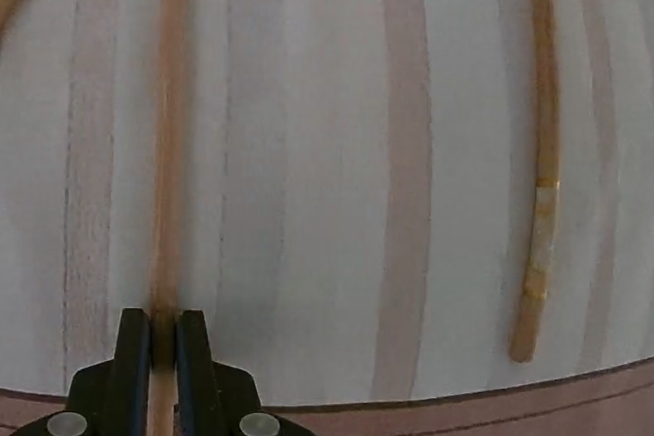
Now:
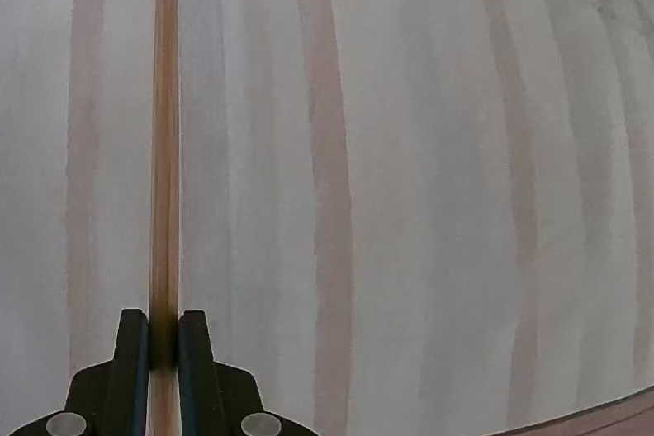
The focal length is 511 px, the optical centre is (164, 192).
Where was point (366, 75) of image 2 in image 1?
out of view
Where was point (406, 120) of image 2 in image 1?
out of view
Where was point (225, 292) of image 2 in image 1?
[275, 172]
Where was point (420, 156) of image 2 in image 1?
[501, 36]
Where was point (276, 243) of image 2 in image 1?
[339, 114]
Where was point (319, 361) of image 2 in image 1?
[385, 271]
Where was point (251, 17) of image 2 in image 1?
out of view
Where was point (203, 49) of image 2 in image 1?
out of view
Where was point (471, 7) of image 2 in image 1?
out of view
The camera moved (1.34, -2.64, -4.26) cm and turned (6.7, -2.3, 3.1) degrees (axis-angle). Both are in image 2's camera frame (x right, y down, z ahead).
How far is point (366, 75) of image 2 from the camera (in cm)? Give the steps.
Same point in image 1: out of view, so can't triangulate
Depth by eye ≈ 18.1 cm
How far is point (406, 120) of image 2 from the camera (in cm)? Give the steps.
Same point in image 1: out of view, so can't triangulate
Depth by eye ≈ 17.7 cm
